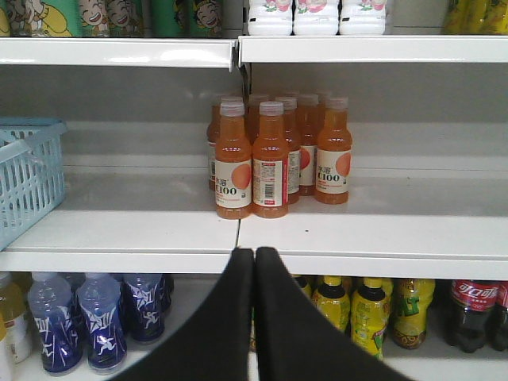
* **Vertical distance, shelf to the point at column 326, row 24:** 0.313 metres
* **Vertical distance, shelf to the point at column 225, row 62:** 0.270 metres
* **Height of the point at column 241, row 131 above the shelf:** 0.150 metres
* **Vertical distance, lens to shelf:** 0.309 metres
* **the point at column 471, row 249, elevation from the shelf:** 0.000 metres
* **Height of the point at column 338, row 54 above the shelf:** 0.279 metres
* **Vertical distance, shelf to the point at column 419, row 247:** 0.000 metres
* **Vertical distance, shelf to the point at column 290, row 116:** 0.166 metres
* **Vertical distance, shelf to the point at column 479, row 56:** 0.278 metres
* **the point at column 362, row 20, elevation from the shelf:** 0.318 metres
